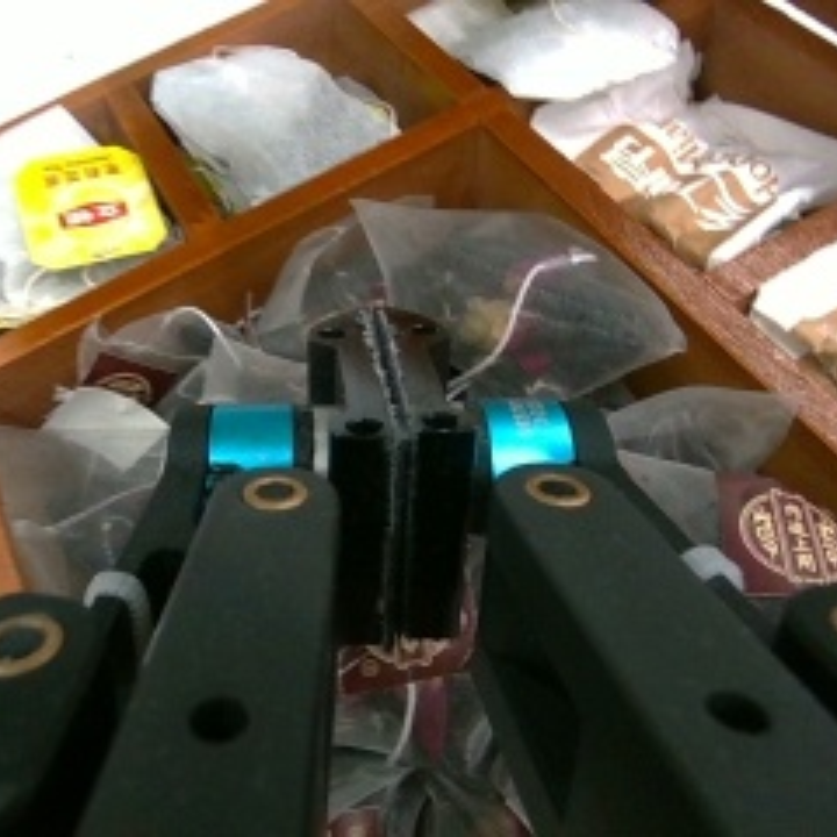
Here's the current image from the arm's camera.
If one arm comes in from the left edge of the photo and another from the right, which arm is farther from the yellow-tagged tea bag @ [92, 217], right or left?
right
If the wrist turned the camera away from the yellow-tagged tea bag @ [92, 217], would it be turning right or left?
right
